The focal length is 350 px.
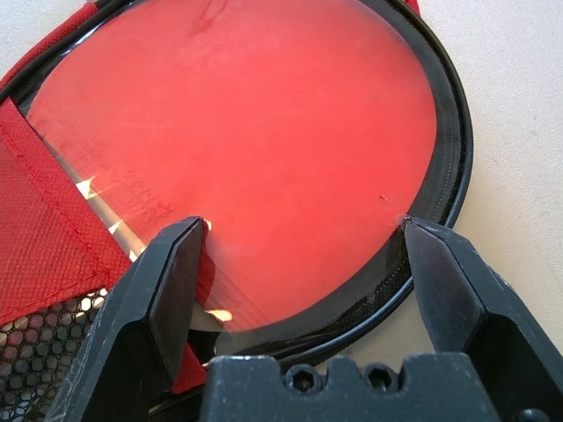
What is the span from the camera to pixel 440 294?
94 mm

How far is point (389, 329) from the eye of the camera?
11.7 cm

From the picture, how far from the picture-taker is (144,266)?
0.086 metres

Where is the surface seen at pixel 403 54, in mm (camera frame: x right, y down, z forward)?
(56, -69, 152)

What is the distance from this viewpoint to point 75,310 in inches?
3.97

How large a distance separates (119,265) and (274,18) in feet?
0.412

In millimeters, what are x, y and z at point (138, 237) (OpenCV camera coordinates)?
(-48, 10, 120)

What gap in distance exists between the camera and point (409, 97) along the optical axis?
143 millimetres

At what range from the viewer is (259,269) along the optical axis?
119mm

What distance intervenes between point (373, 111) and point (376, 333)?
8.5 cm

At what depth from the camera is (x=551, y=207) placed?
0.450 feet

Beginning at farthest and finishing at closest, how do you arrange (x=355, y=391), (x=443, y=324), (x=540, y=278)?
(x=540, y=278) → (x=443, y=324) → (x=355, y=391)

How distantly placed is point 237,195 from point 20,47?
12.5 centimetres

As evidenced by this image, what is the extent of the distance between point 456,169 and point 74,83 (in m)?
0.159

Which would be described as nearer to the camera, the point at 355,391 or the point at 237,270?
the point at 355,391

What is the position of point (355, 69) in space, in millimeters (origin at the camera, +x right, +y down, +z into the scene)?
(34, -61, 148)

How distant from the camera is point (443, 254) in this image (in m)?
0.092

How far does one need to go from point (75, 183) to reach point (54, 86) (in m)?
0.049

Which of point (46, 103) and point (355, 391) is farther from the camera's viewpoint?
point (46, 103)

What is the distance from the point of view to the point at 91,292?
10.3 centimetres

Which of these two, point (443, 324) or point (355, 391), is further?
point (443, 324)

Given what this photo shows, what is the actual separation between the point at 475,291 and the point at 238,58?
12.7 centimetres

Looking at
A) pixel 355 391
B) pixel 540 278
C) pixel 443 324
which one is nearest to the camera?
pixel 355 391
